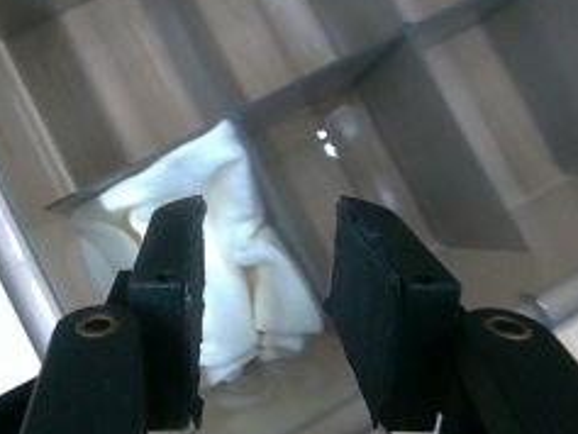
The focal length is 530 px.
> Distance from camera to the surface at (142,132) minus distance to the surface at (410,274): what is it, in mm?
114mm.
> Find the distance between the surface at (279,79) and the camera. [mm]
204mm.
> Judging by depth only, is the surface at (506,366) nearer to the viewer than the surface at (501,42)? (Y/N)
Y.
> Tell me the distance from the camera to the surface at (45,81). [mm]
186mm.
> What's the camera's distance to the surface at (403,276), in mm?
77mm.
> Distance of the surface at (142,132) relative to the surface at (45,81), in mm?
41mm.
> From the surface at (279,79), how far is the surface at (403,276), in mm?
142mm.
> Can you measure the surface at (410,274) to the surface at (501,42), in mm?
173mm.
